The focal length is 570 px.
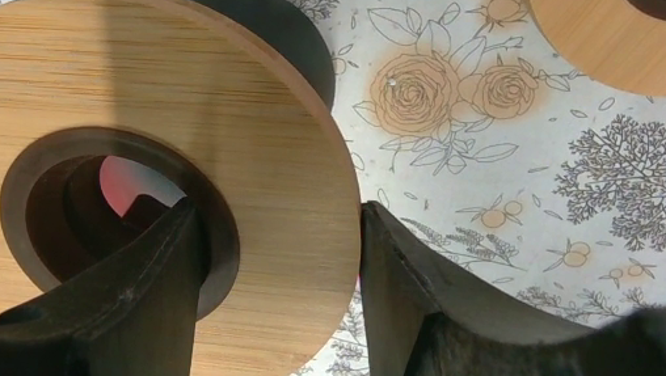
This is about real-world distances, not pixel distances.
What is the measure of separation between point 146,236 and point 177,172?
0.067 ft

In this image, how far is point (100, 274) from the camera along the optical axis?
0.302ft

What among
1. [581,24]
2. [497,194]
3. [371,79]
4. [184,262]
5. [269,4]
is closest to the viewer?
[184,262]

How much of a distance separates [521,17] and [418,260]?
0.181 meters

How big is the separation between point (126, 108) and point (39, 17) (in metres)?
0.025

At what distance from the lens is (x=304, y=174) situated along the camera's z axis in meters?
0.126

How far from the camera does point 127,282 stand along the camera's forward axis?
8.7 centimetres

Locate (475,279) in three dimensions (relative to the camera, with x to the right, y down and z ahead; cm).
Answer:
(2.3, 1.5, 9.5)

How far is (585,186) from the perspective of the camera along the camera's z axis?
0.283 metres

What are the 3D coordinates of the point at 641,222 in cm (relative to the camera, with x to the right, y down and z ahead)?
(14.9, 1.6, 28.9)

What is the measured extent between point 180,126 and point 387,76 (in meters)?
0.158

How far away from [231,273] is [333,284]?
0.083ft

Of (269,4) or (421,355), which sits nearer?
(421,355)

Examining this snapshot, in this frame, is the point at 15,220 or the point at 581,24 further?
the point at 581,24

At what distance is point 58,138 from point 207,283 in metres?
0.051

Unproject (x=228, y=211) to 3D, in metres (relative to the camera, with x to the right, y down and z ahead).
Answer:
(-0.025, 0.005, 0.132)

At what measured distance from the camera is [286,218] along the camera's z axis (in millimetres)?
132

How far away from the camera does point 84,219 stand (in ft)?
0.510

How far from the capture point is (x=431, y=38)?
253 mm

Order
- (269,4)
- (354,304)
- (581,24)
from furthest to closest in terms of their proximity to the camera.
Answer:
(354,304) → (269,4) → (581,24)

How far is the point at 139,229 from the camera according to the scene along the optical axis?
171 mm

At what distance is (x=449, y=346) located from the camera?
0.229 feet

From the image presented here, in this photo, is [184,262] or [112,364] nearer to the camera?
[112,364]
